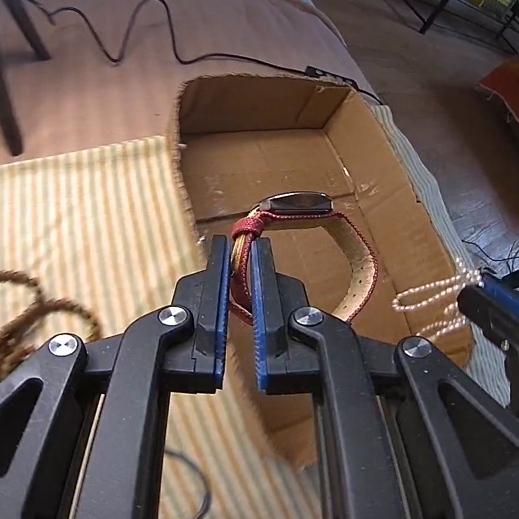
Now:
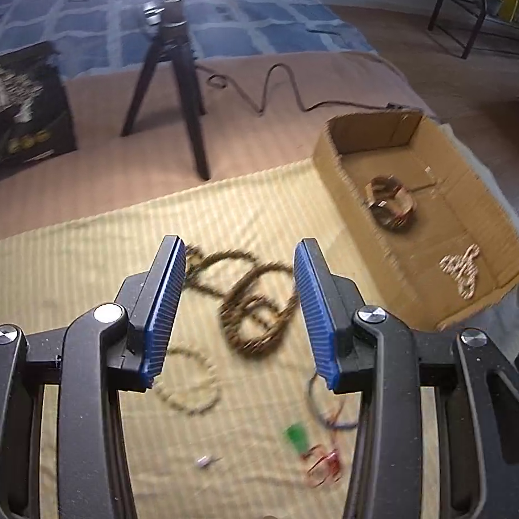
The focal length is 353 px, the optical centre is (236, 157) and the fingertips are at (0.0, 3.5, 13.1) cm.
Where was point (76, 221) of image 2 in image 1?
out of view
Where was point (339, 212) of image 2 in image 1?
[185, 227]
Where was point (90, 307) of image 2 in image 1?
out of view
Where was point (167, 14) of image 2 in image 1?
out of view
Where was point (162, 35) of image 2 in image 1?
out of view
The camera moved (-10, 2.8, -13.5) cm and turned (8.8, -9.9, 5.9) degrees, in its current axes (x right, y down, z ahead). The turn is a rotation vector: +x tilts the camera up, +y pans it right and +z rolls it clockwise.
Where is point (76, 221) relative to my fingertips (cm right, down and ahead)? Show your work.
Match in image 1: out of view, so can't triangulate
Depth ~ 33.4 cm
Right of the camera ~ -16.5 cm
Down from the camera ~ 6.6 cm
From the fingertips = (right, down, depth) - fingertips = (-16.5, 6.6, 33.4) - (0.0, 3.5, 13.1) = (-16.5, 3.1, 20.3) cm
If I closed now, would that point be between the fingertips? no
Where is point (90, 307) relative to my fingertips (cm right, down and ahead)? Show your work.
Match in image 1: out of view, so can't triangulate
Depth ~ 27.7 cm
Right of the camera ~ -13.1 cm
Down from the camera ~ 13.5 cm
From the fingertips = (right, down, depth) - fingertips = (-13.1, 13.5, 27.7) - (0.0, 3.5, 13.1) = (-13.1, 10.0, 14.6) cm
If I closed now, would that point be between the fingertips? no
